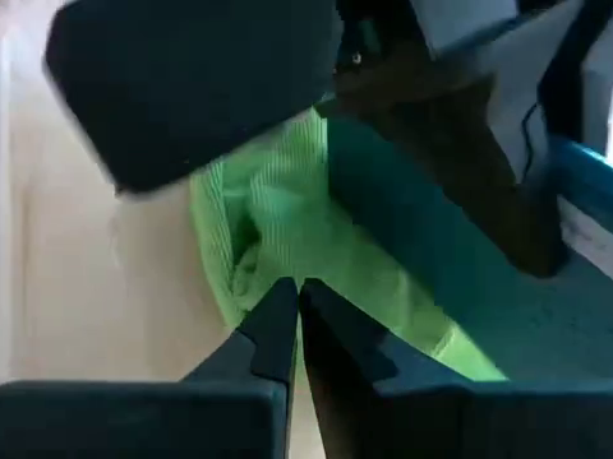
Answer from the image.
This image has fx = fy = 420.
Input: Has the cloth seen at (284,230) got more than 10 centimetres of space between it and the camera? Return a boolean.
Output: true
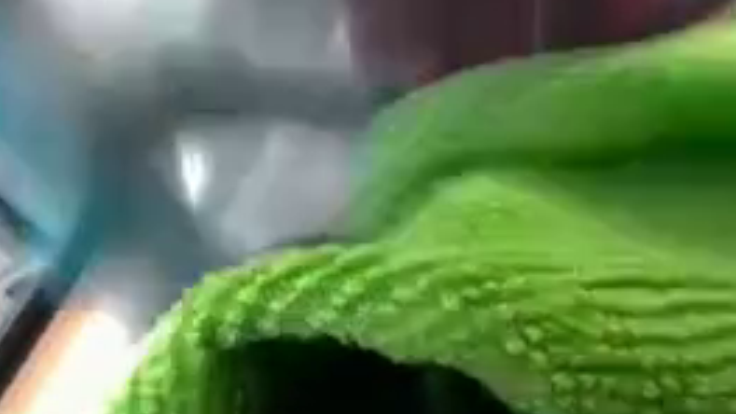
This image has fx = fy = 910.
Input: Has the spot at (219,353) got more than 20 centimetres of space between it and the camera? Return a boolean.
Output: false
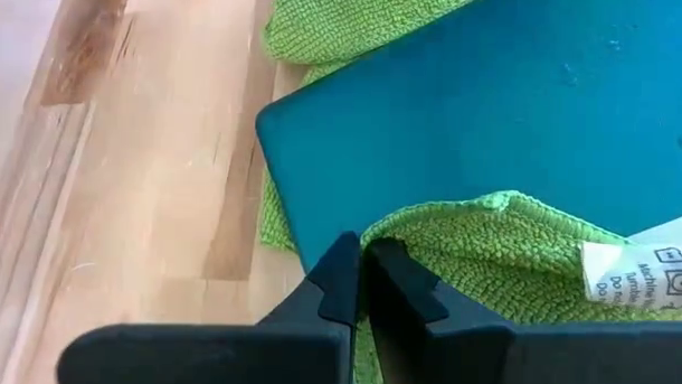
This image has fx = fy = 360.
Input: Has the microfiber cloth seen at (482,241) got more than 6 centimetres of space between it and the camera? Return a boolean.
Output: true
